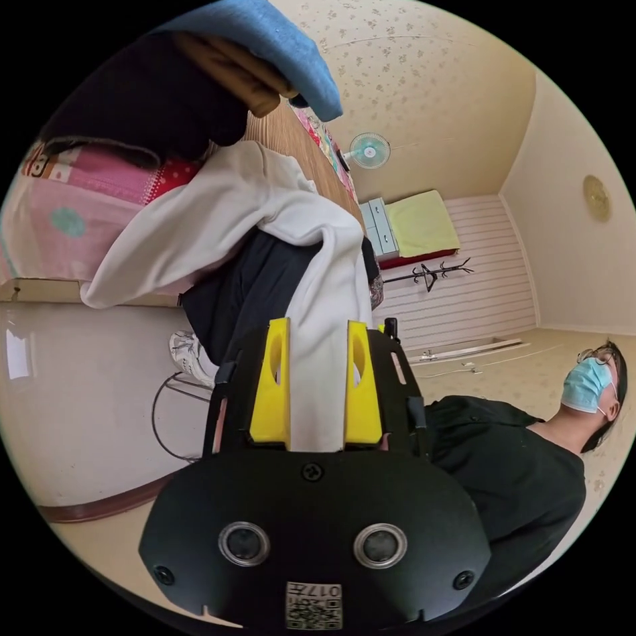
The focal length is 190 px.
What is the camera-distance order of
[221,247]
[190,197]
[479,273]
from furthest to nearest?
[479,273] > [221,247] > [190,197]

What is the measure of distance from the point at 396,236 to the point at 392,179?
1.29m

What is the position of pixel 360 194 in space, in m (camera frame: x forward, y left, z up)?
(3.632, -0.917, 2.741)

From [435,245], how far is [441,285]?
1018 mm

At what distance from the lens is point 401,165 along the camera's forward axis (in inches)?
107.56

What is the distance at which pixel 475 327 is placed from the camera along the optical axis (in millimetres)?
3669

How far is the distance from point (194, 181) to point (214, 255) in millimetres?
180

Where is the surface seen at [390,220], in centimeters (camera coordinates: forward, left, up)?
(386.1, -165.7, 227.7)

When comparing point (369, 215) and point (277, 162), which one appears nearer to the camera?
point (277, 162)

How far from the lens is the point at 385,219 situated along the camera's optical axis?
376.3cm

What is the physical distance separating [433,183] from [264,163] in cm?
457.6

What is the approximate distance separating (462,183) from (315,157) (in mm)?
4169

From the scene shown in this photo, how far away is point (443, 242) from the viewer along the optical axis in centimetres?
351.2

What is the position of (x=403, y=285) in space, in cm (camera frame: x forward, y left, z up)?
(456.2, -221.7, 84.8)

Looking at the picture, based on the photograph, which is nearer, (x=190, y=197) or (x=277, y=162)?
(x=190, y=197)

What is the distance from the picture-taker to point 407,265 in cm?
443.9

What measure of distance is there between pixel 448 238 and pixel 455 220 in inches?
31.17

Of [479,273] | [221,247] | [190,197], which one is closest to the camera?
[190,197]

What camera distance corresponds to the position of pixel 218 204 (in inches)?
13.22

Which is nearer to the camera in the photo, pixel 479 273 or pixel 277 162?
pixel 277 162

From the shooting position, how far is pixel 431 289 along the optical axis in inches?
162.90

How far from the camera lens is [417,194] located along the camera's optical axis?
351.7 centimetres

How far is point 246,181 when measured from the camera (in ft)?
1.16
